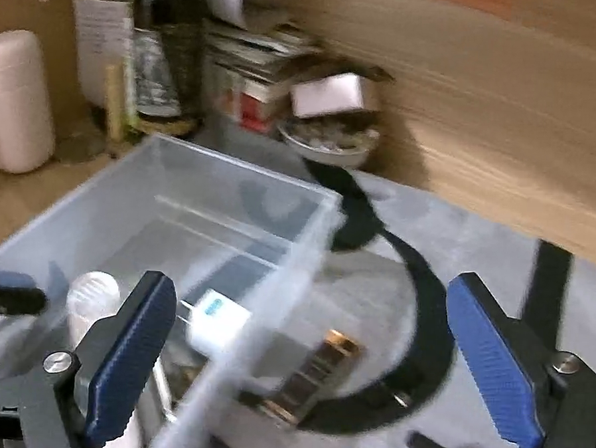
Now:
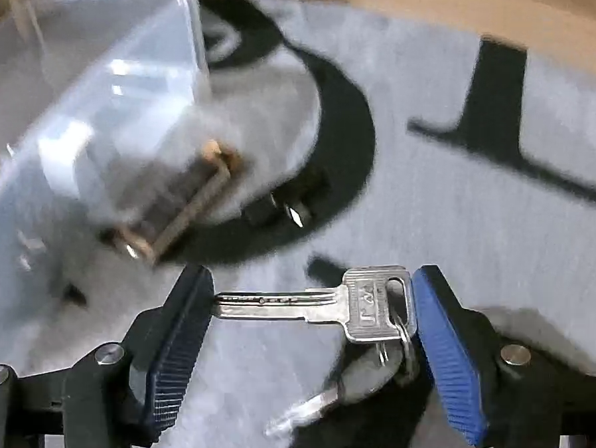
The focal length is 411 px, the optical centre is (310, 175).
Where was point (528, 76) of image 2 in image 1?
[572, 279]
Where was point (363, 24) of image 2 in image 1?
[446, 218]
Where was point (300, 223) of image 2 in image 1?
[405, 405]
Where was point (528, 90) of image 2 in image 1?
[570, 295]
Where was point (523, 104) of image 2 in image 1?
[566, 307]
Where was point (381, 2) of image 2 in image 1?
[457, 189]
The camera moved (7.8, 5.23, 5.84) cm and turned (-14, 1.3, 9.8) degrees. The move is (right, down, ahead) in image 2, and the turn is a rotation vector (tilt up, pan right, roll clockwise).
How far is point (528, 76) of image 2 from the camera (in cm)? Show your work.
Match in image 1: (572, 279)
Lens distortion: too large to triangulate
Estimated depth ~ 27.7 cm
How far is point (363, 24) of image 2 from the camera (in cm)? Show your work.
Match in image 1: (446, 218)
Lens distortion: too large to triangulate
Estimated depth ~ 33.2 cm
